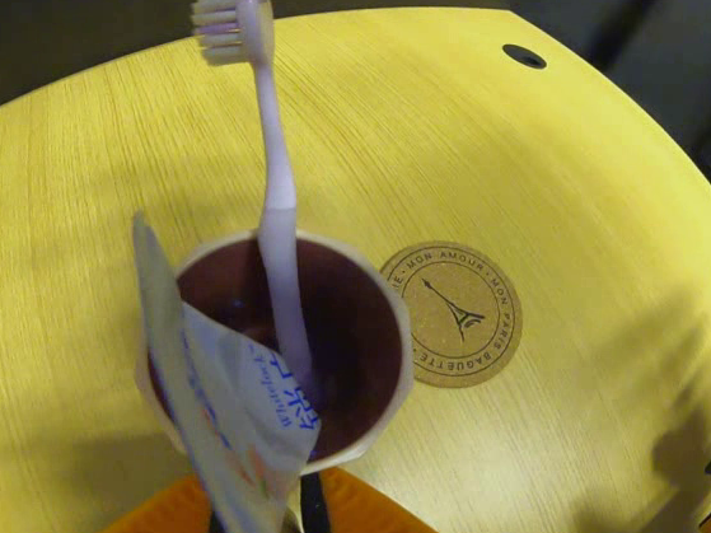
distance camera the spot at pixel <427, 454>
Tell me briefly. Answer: That's 19.1 cm.
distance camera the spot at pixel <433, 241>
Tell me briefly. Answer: That's 24.9 cm.
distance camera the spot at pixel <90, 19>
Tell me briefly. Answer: That's 21.7 cm.
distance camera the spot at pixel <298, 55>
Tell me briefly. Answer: That's 31.6 cm.
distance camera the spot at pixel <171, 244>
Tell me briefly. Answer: That's 21.5 cm.
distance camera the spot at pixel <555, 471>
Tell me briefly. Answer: That's 19.7 cm.
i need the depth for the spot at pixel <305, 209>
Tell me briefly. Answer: It's roughly 24.3 cm from the lens.
